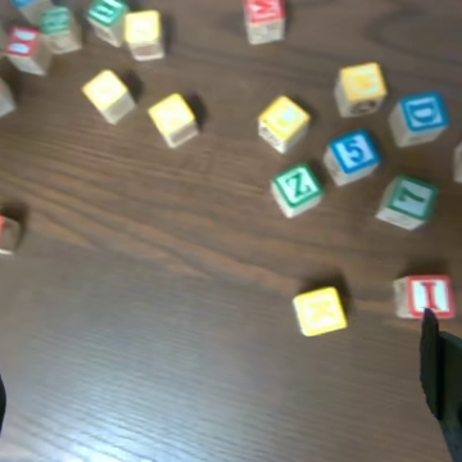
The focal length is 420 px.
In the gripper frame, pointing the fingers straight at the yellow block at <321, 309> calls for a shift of 9.0 centimeters to the right and 11.2 centimeters down.
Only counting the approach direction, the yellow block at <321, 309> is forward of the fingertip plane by 18.6 centimeters.
